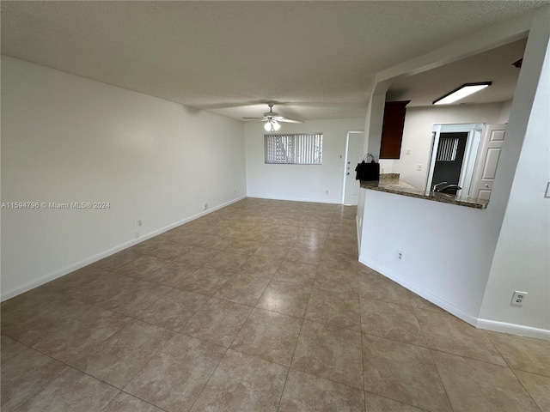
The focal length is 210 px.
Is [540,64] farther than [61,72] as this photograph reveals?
No

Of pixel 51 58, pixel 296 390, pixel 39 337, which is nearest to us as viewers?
pixel 296 390

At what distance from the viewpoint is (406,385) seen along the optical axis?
136cm

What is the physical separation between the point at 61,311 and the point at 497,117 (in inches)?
263

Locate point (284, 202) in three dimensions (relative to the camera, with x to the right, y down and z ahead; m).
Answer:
(0.29, -0.09, 6.21)

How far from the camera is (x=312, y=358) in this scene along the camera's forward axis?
1.55 metres

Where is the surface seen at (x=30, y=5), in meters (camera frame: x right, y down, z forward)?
(-1.49, -1.23, 1.30)

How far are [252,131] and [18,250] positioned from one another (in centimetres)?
534

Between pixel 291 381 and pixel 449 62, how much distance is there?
2889 mm

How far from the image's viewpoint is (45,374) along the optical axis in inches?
56.8

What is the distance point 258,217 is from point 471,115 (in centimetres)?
452

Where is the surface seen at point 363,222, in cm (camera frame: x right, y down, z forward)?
(122, 23, 292)

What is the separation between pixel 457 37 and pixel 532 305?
86.9 inches

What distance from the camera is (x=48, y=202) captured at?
2.38m

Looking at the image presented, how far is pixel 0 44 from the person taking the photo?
1758 mm

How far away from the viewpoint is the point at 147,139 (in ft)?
11.4

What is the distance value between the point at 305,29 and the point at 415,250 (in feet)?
7.51

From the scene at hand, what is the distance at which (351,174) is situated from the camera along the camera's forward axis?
18.9 feet

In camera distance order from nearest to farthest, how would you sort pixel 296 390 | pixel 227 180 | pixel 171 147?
pixel 296 390 → pixel 171 147 → pixel 227 180

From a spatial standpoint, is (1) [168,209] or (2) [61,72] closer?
(2) [61,72]

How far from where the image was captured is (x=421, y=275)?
2.23m

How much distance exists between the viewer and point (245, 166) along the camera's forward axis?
6.67 metres

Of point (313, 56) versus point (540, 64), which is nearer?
point (540, 64)
